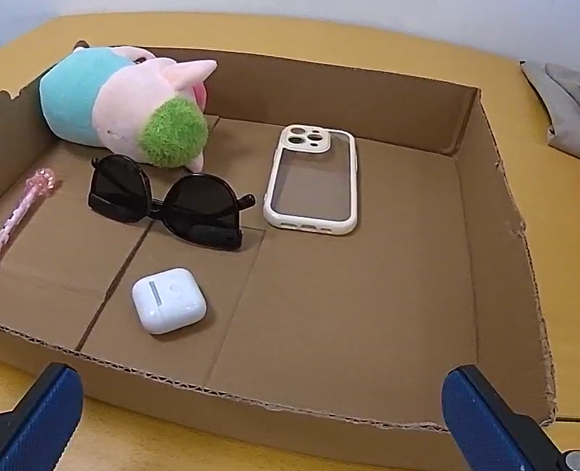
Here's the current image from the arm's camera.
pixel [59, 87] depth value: 36 centimeters.
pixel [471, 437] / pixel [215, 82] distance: 43 centimeters.
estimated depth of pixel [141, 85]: 34 centimeters.
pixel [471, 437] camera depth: 9 centimeters.
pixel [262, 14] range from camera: 84 centimeters.
